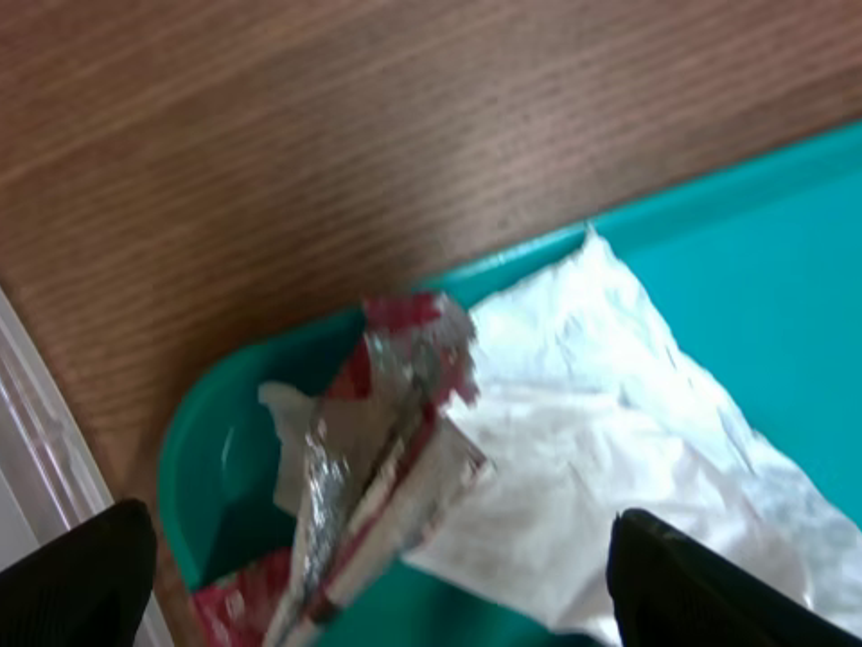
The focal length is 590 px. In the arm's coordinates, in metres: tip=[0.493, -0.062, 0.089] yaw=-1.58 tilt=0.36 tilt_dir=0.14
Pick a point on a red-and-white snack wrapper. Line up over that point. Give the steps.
Red-and-white snack wrapper: pixel (383, 448)
Going straight down, the gripper lands at: (385, 482)
Offset right in the picture: about -0.001 m
Offset up in the picture: about 0.005 m
Picture right, in the arm's axes = (cos(yaw), sin(yaw)) = (cos(-1.58), sin(-1.58)) = (-0.009, -1.000)
Picture up, in the arm's axes = (-sin(yaw), cos(yaw)) = (1.000, -0.009)
Move = offset right * picture right + offset up * picture up = -0.001 * (-0.009, -1.000) + 0.005 * (1.000, -0.009) = (0.005, 0.001) m
Target = tip + move = (0.493, -0.062) + (0.005, 0.001) = (0.498, -0.061) m
Length of the move = sqrt(0.005^2 + 0.001^2) = 0.005 m
Lined up before the move (within 0.02 m)? 0.005 < 0.02, so yes
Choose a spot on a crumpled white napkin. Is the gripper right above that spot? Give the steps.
Crumpled white napkin: pixel (618, 448)
Going straight down, the gripper lands at: (385, 482)
Offset right in the picture: about 0.063 m
Offset up in the picture: about -0.007 m (as if seen from straight overhead; perspective puts the point's pixel above the landing spot)
Picture right, in the arm's axes = (cos(yaw), sin(yaw)) = (cos(-1.58), sin(-1.58)) = (-0.009, -1.000)
Picture up, in the arm's axes = (-sin(yaw), cos(yaw)) = (1.000, -0.009)
Move = offset right * picture right + offset up * picture up = 0.063 * (-0.009, -1.000) + (-0.007) * (1.000, -0.009) = (-0.008, -0.063) m
Target = tip + move = (0.493, -0.062) + (-0.008, -0.063) = (0.485, -0.125) m
Length of the move = sqrt((-0.008)^2 + (-0.063)^2) = 0.064 m
Lined up (within 0.02 m)? 0.064 >= 0.02, so no
